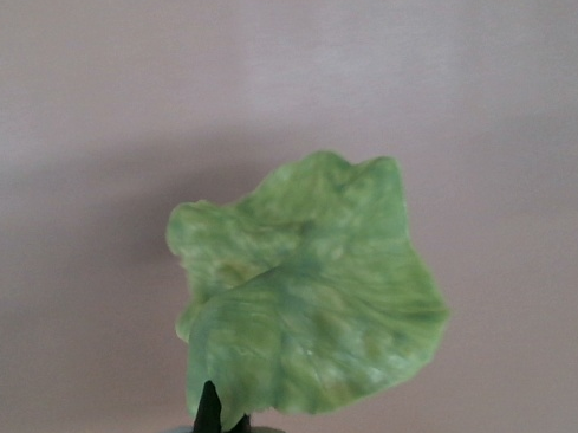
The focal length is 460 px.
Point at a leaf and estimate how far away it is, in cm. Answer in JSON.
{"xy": [317, 309], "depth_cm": 14.9}
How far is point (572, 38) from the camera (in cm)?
42.3
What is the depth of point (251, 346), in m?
0.14
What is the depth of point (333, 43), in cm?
42.7
